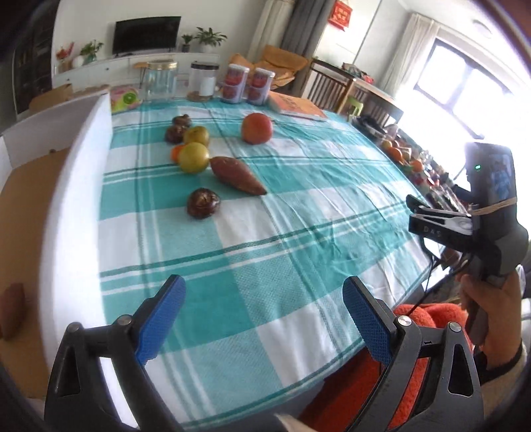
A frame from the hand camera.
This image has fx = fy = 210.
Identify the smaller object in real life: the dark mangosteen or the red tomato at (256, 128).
the dark mangosteen

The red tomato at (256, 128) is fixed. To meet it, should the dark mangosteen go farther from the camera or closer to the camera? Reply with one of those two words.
farther

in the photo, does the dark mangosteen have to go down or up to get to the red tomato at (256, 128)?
up

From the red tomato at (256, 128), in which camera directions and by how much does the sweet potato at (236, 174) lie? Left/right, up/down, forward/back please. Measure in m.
left: 0.025 meters, down: 0.117 meters and back: 0.086 meters

